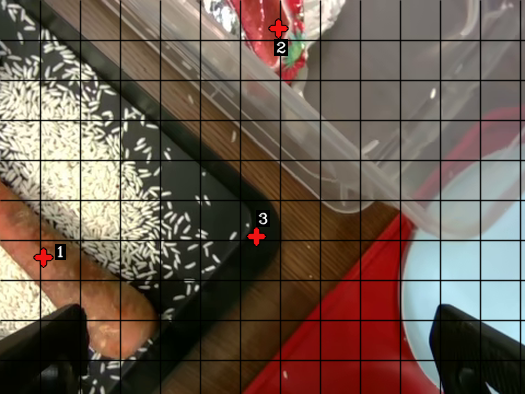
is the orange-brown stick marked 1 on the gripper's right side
No.
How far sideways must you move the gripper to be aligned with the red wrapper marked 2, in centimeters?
Right: 0.9 centimetres.
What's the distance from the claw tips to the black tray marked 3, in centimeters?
13.0 centimetres.
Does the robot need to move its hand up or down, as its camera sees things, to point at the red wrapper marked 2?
Up.
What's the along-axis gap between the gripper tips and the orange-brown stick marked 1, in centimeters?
8.0 centimetres.
